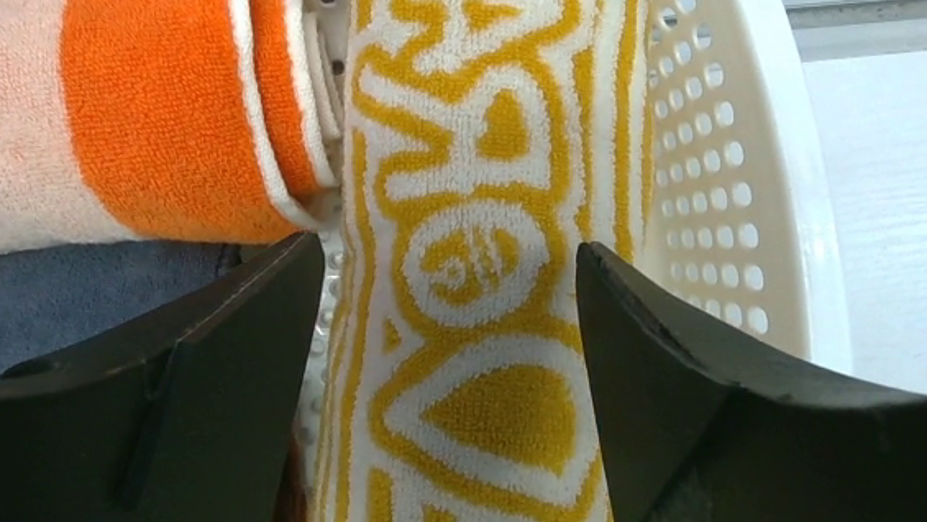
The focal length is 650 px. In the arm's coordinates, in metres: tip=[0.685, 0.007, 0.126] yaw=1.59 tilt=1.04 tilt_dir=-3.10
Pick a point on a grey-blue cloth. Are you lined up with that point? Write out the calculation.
Grey-blue cloth: pixel (61, 302)
Where the gripper would land, going straight down: (446, 252)
Gap right in the picture ≈ -0.122 m
Gap up in the picture ≈ -0.015 m
Picture right, in the arm's axes = (cos(yaw), sin(yaw)) = (cos(1.59), sin(1.59)) = (-0.019, 1.000)
Picture up, in the arm's axes = (-sin(yaw), cos(yaw)) = (-1.000, -0.019)
Move = gap right * picture right + gap up * picture up = -0.122 * (-0.019, 1.000) + (-0.015) * (-1.000, -0.019) = (0.017, -0.122) m
New position = tip + move = (0.685, 0.007) + (0.017, -0.122) = (0.702, -0.115) m
Length of the move = sqrt(0.017^2 + (-0.122)^2) = 0.123 m
Lined up (within 0.02 m)? 0.123 >= 0.02, so no
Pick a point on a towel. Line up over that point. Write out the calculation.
Towel: pixel (488, 189)
Where the gripper would land, going straight down: (446, 252)
Gap right in the picture ≈ 0.009 m
Gap up in the picture ≈ 0.015 m
Picture right, in the arm's axes = (cos(yaw), sin(yaw)) = (cos(1.59), sin(1.59)) = (-0.019, 1.000)
Picture up, in the arm's axes = (-sin(yaw), cos(yaw)) = (-1.000, -0.019)
Move = gap right * picture right + gap up * picture up = 0.009 * (-0.019, 1.000) + 0.015 * (-1.000, -0.019) = (-0.015, 0.009) m
New position = tip + move = (0.685, 0.007) + (-0.015, 0.009) = (0.670, 0.016) m
Length of the move = sqrt((-0.015)^2 + 0.009^2) = 0.017 m
Lined up to begin with (within 0.02 m)? 0.017 < 0.02, so yes
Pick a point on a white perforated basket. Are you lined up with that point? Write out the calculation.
White perforated basket: pixel (734, 23)
Where the gripper would land, going straight down: (446, 252)
Gap right in the picture ≈ 0.072 m
Gap up in the picture ≈ 0.059 m
Picture right, in the arm's axes = (cos(yaw), sin(yaw)) = (cos(1.59), sin(1.59)) = (-0.019, 1.000)
Picture up, in the arm's axes = (-sin(yaw), cos(yaw)) = (-1.000, -0.019)
Move = gap right * picture right + gap up * picture up = 0.072 * (-0.019, 1.000) + 0.059 * (-1.000, -0.019) = (-0.060, 0.071) m
New position = tip + move = (0.685, 0.007) + (-0.060, 0.071) = (0.625, 0.078) m
Length of the move = sqrt((-0.060)^2 + 0.071^2) = 0.093 m
Lined up (within 0.02 m)? 0.093 >= 0.02, so no
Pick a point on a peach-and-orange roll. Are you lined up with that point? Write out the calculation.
Peach-and-orange roll: pixel (145, 105)
Where the gripper would land, going straight down: (446, 252)
Gap right in the picture ≈ -0.082 m
Gap up in the picture ≈ 0.039 m
Picture right, in the arm's axes = (cos(yaw), sin(yaw)) = (cos(1.59), sin(1.59)) = (-0.019, 1.000)
Picture up, in the arm's axes = (-sin(yaw), cos(yaw)) = (-1.000, -0.019)
Move = gap right * picture right + gap up * picture up = -0.082 * (-0.019, 1.000) + 0.039 * (-1.000, -0.019) = (-0.037, -0.083) m
New position = tip + move = (0.685, 0.007) + (-0.037, -0.083) = (0.648, -0.076) m
Length of the move = sqrt((-0.037)^2 + (-0.083)^2) = 0.091 m
Lined up (within 0.02 m)? 0.091 >= 0.02, so no
